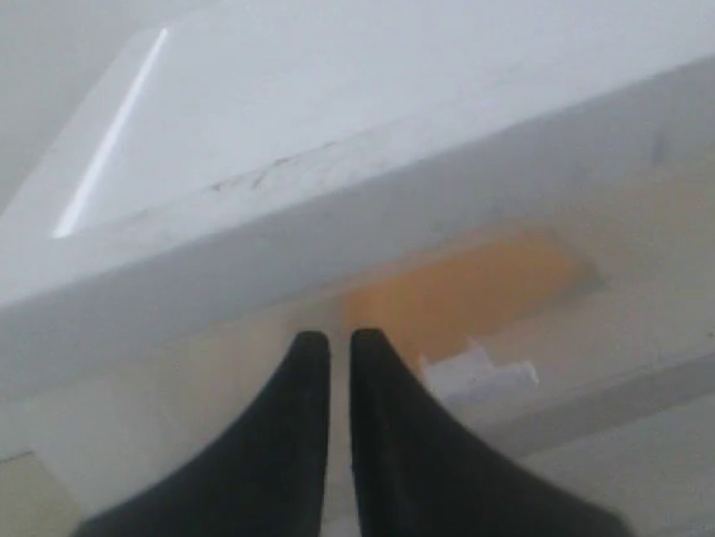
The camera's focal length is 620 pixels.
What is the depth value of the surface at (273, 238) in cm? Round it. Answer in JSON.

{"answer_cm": 11}

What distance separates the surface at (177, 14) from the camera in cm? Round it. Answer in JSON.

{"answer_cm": 31}

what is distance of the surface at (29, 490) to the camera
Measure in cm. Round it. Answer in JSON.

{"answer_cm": 43}

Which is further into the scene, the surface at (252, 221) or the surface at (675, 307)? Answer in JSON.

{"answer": "surface at (675, 307)"}

